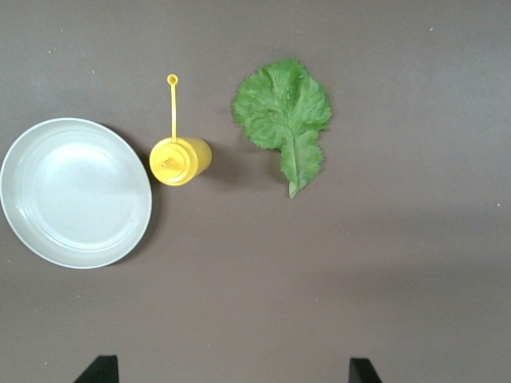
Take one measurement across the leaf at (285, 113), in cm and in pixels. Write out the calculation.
Physical size ≈ 14.1 cm
Endpoints: (255, 72), (321, 162)
Size in pixels = sqrt((321 - 255)^2 + (162 - 72)^2) = 112 px
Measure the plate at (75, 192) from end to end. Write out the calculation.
Physical size ≈ 19.8 cm
Endpoints: (19, 137), (130, 249)
Size in pixels = sqrt((130 - 19)^2 + (249 - 137)^2) = 158 px
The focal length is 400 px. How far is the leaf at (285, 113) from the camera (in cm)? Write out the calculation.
Depth = focal length * physical size / size in pixels = 400 * 14.1 / 112 = 50.4 cm
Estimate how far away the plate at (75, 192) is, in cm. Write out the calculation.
Depth = focal length * physical size / size in pixels = 400 * 19.8 / 158 = 50.1 cm
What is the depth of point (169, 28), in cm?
49.1
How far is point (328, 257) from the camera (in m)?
0.554
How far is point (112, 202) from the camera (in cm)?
53.0
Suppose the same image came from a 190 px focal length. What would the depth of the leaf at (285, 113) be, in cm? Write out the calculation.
Depth = focal length * physical size / size in pixels = 190 * 14.1 / 112 = 23.9 cm
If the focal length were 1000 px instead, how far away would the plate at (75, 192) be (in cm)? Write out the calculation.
Depth = focal length * physical size / size in pixels = 1000 * 19.8 / 158 = 125.3 cm
